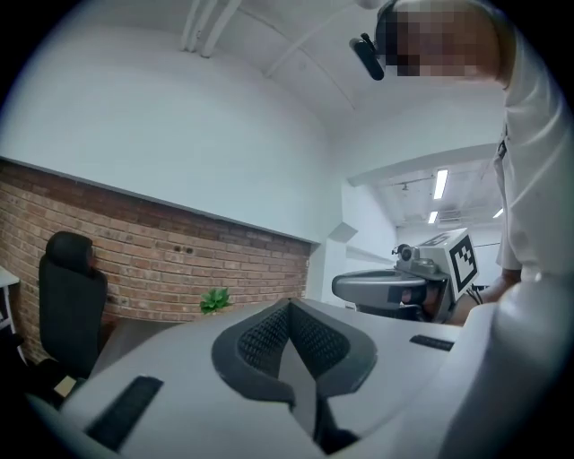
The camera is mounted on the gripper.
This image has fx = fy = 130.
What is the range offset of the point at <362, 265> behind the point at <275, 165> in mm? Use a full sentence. The point at <362, 265> is more remote from the camera than the point at <275, 165> by 1293 mm.
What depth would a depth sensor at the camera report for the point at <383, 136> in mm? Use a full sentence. The depth of the point at <383, 136> is 1077 mm.
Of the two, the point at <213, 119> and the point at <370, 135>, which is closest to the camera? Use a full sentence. The point at <213, 119> and the point at <370, 135> differ in depth, and the closer of them is the point at <213, 119>.
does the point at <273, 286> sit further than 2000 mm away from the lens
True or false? false
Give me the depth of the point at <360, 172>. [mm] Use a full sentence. The camera sees the point at <360, 172> at a depth of 1233 mm.
